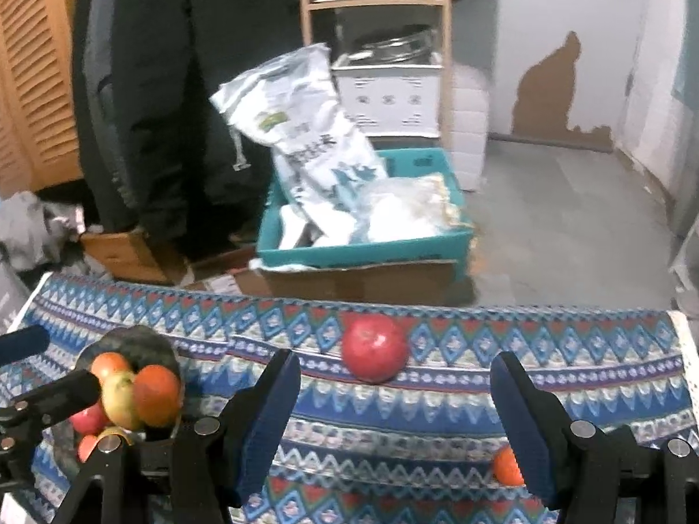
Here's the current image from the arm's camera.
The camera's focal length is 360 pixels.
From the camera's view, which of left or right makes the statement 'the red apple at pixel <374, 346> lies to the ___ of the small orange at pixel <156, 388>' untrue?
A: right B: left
B: left
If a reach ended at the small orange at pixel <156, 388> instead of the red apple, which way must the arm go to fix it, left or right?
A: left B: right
B: right
